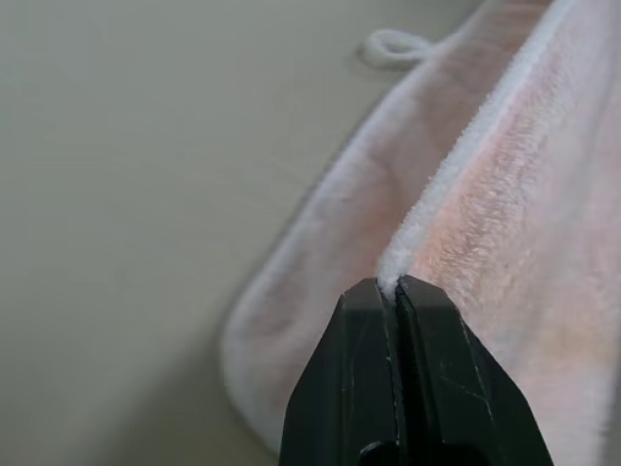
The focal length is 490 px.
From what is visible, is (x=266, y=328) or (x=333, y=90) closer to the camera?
(x=266, y=328)

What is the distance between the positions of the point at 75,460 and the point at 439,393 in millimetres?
112

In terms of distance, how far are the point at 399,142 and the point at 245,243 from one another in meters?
0.087

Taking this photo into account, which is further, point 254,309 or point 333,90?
point 333,90

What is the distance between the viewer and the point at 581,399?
144mm

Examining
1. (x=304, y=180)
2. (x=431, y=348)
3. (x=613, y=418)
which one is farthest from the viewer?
(x=304, y=180)

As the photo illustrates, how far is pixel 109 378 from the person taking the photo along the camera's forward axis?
145 mm

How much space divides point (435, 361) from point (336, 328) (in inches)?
0.64

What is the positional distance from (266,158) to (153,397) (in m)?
0.114

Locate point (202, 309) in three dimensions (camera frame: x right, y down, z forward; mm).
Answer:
(-36, 26, 163)

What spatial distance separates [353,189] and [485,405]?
145 mm

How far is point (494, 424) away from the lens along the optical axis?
2.29 inches

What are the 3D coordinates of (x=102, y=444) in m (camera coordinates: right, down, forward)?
(-0.057, 0.058, 0.131)

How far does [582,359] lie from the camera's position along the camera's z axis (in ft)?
0.492

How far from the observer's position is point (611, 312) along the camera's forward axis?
163 mm

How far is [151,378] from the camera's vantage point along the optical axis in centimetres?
14.6

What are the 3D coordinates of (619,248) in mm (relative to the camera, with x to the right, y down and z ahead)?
(122, 6, 180)

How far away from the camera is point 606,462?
134 mm

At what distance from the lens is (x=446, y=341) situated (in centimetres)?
6.9

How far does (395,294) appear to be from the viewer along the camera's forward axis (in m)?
0.086

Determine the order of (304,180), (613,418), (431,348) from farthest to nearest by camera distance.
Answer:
1. (304,180)
2. (613,418)
3. (431,348)

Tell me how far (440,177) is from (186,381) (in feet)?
0.315

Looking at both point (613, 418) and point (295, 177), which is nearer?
point (613, 418)
